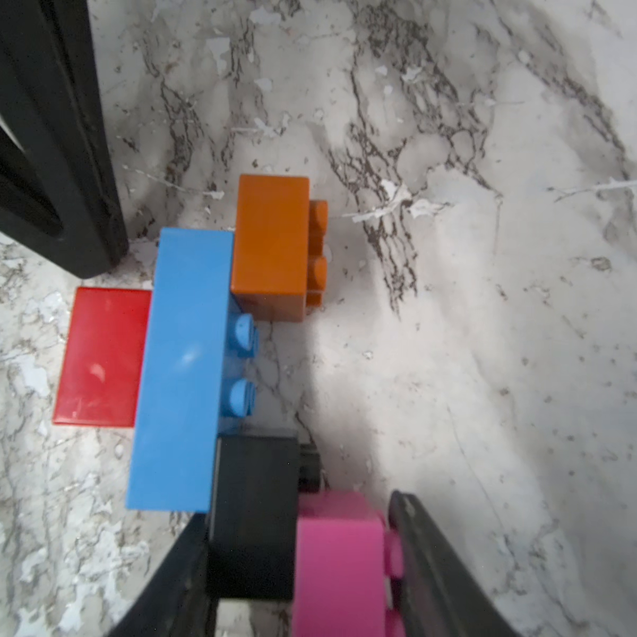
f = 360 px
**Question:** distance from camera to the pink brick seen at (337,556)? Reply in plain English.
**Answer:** I'd say 7.4 centimetres.

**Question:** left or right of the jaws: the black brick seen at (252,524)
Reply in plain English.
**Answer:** I'd say left.

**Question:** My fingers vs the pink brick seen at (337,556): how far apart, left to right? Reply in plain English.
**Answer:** Just about 0.7 centimetres to the right.

